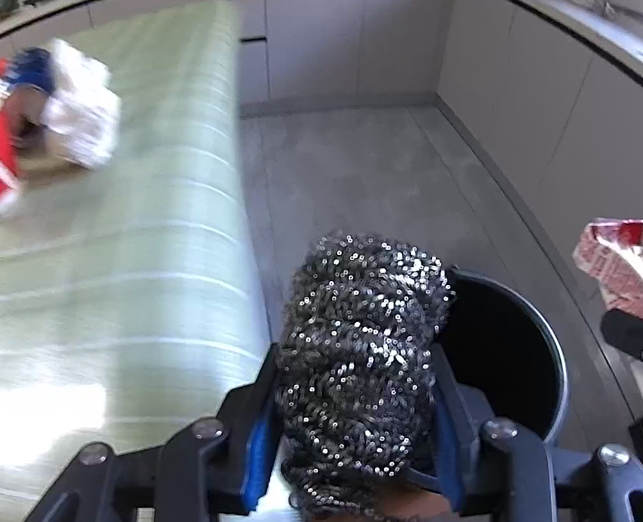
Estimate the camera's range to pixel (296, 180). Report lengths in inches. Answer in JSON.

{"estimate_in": 60}

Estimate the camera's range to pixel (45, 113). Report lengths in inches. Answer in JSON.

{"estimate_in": 8}

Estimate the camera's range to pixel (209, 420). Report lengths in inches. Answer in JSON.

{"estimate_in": 3}

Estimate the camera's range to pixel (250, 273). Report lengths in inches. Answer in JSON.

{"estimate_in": 8}

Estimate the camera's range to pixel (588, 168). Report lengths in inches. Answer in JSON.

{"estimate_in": 38}

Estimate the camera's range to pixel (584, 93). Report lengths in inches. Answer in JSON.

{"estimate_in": 35}

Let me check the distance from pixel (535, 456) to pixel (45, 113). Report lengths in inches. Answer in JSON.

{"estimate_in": 12}

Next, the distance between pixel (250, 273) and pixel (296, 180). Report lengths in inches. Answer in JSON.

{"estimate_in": 54}

